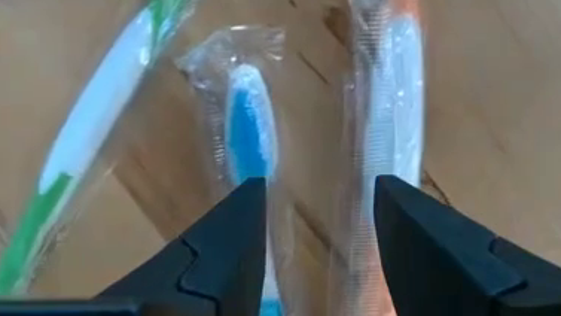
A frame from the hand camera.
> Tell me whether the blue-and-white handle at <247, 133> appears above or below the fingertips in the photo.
above
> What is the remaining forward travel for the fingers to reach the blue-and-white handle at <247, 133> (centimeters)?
2.1 cm
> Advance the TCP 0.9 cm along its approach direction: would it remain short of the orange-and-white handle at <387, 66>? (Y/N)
Y
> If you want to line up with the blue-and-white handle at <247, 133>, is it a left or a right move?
left
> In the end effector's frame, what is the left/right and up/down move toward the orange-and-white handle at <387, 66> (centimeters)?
right 1.5 cm, then up 2.4 cm
